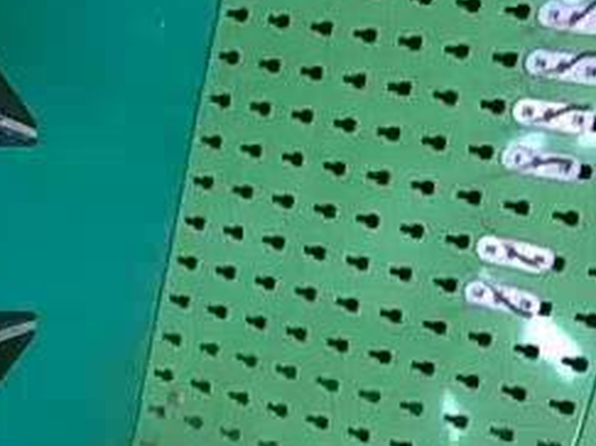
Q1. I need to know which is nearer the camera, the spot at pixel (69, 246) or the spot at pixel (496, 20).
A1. The spot at pixel (69, 246)

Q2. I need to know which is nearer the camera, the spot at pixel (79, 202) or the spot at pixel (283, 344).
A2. The spot at pixel (79, 202)

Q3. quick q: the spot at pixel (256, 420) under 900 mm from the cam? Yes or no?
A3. Yes

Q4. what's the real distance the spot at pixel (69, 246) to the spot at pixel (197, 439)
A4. 349 mm

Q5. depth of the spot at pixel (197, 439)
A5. 664 mm

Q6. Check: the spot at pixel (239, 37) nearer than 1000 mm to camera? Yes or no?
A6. Yes

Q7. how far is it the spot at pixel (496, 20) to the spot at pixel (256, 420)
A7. 530 mm

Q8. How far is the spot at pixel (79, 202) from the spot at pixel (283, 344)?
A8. 306 mm

